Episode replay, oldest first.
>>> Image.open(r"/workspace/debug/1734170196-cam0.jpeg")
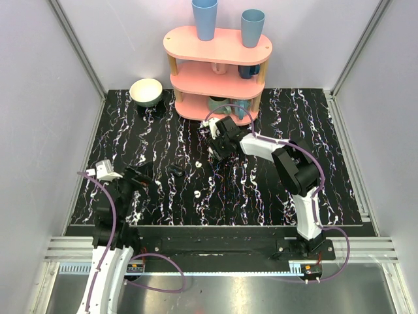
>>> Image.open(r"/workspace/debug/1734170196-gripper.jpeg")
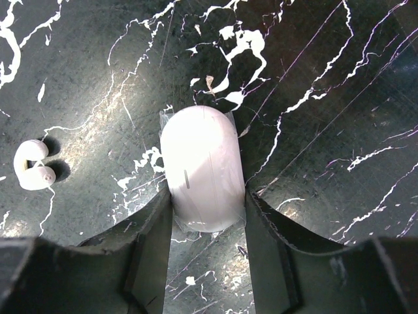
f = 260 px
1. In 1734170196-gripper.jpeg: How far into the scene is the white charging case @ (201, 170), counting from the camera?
5.1 inches.
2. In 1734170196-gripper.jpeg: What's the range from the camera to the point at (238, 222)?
6.2 inches.
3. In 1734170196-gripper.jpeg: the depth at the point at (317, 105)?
5.6 inches.
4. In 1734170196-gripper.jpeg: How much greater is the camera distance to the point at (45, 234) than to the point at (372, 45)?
0.9 inches.
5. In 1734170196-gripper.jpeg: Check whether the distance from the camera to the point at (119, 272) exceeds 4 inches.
No.
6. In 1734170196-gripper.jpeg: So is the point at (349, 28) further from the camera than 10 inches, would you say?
No.
